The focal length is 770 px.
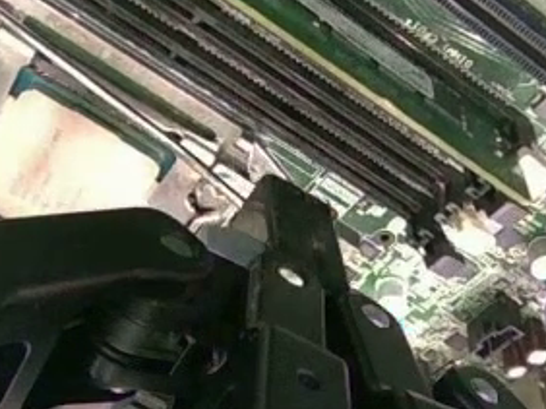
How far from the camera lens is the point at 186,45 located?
0.179 meters

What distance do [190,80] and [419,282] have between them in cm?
8.5

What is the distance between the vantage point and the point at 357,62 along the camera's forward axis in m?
0.153

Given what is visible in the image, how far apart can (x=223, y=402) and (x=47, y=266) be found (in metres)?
0.027

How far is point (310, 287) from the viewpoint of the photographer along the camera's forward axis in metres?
0.123

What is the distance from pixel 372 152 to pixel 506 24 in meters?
0.044

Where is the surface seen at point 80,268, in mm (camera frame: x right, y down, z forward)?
(-24, 8, 95)

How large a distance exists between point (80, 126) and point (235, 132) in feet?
0.126

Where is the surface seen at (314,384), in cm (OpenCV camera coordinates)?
(0.5, 2.2, 9.1)

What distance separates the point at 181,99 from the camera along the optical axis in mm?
189

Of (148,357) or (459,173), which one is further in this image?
(459,173)

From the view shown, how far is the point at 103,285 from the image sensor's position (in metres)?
0.097

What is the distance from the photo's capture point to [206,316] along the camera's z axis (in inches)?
4.42

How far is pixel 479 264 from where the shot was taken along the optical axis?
210 millimetres

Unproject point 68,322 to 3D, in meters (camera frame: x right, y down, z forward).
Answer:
(-0.026, 0.015, 0.096)

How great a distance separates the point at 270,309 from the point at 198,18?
3.40 inches

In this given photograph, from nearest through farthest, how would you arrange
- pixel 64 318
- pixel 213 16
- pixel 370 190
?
1. pixel 64 318
2. pixel 213 16
3. pixel 370 190

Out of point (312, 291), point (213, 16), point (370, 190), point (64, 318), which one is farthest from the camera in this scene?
point (370, 190)

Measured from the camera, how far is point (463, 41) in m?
0.174

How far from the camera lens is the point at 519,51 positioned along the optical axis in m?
0.163

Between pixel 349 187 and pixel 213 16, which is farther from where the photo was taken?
pixel 349 187

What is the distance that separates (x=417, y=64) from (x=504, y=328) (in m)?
0.081

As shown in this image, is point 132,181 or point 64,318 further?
point 132,181
